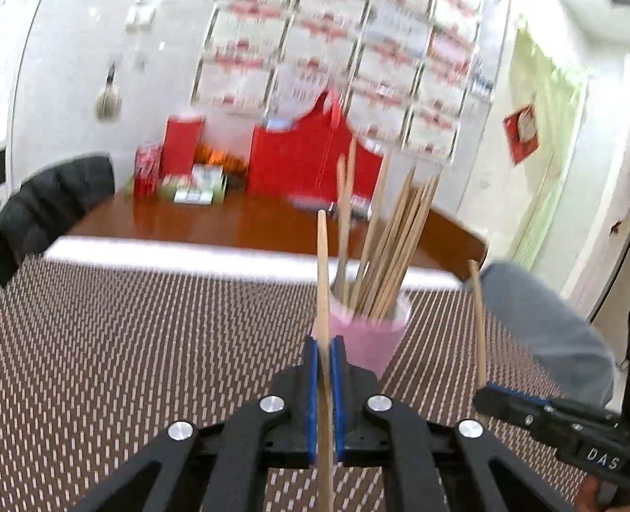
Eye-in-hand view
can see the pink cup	yes
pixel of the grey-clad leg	x=543, y=325
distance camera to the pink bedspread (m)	not in frame
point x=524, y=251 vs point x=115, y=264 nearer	point x=115, y=264
